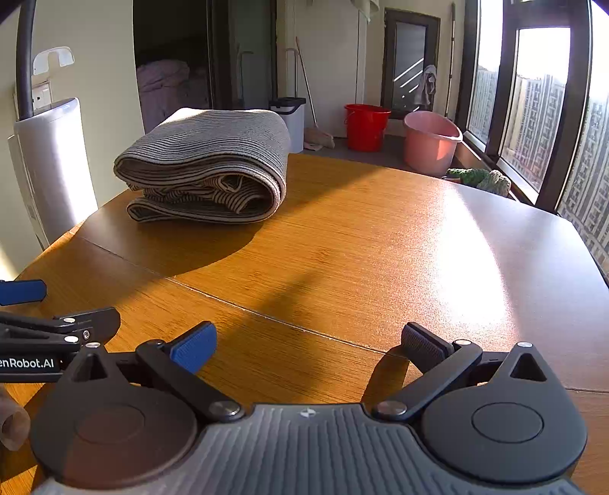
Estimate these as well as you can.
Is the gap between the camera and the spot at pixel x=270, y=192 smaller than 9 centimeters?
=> nope
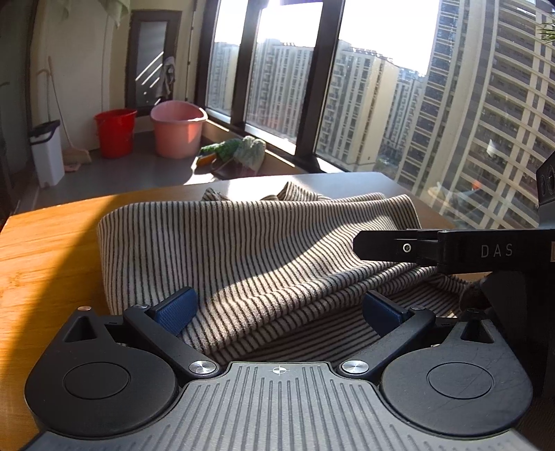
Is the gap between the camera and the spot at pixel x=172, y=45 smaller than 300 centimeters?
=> yep
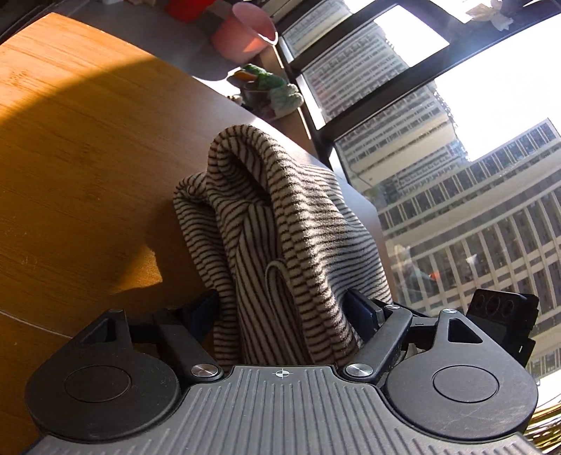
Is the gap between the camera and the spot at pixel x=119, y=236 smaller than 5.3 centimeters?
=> nope
